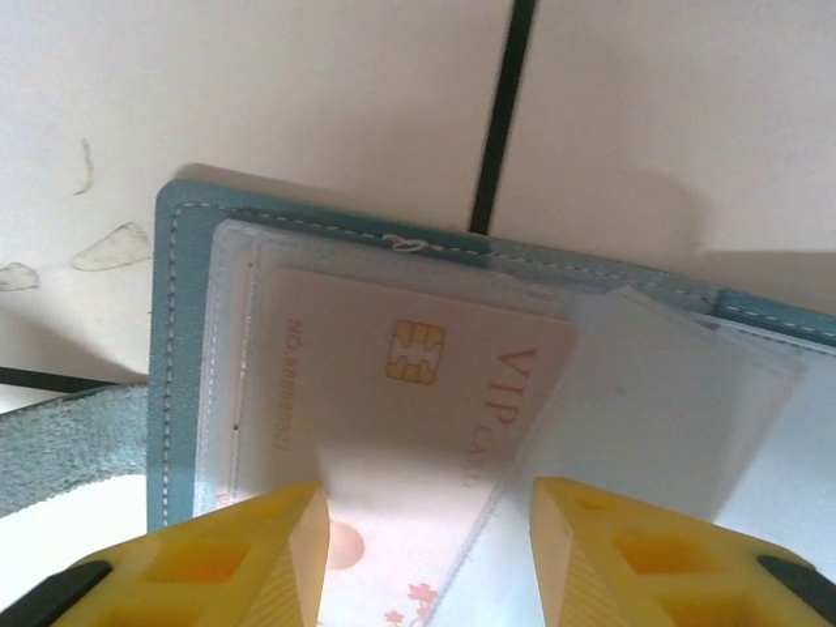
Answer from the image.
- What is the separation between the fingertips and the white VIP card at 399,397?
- Around 21 millimeters to the white VIP card at 399,397.
